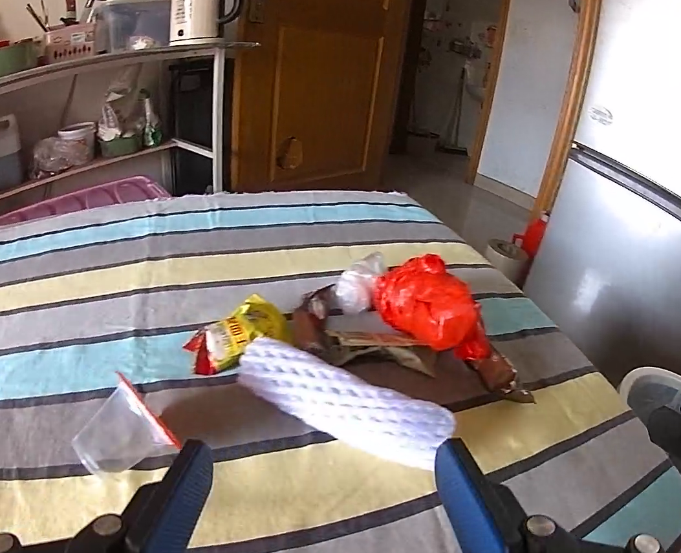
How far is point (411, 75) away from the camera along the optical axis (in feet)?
9.34

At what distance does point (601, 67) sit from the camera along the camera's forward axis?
24.38 inches

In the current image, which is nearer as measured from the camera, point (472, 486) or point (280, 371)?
point (472, 486)

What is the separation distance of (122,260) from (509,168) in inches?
102.87

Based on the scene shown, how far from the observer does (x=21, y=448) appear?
0.15 meters

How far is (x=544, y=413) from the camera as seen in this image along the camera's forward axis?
0.731ft

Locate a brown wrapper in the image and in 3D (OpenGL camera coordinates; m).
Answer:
(496, 373), at (0.098, -0.058, -0.231)

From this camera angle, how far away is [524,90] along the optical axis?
2171mm

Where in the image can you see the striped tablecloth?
(69, 311)

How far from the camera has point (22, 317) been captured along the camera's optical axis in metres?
0.23

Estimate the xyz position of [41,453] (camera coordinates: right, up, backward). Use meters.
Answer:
(-0.157, -0.086, -0.149)

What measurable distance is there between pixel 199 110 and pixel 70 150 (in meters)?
0.43

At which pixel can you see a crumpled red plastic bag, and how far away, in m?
[428,302], 0.211 m

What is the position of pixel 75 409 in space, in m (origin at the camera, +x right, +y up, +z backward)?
(-0.149, -0.069, -0.178)

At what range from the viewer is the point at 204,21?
2.668ft

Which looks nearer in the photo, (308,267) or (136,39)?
(308,267)

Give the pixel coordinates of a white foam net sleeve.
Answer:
(344, 411)

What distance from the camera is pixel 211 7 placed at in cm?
80.1

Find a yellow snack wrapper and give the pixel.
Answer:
(240, 337)

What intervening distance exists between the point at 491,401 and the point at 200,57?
57.40 inches

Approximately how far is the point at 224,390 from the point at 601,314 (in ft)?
2.86

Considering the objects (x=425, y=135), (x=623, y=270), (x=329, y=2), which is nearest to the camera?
(x=623, y=270)
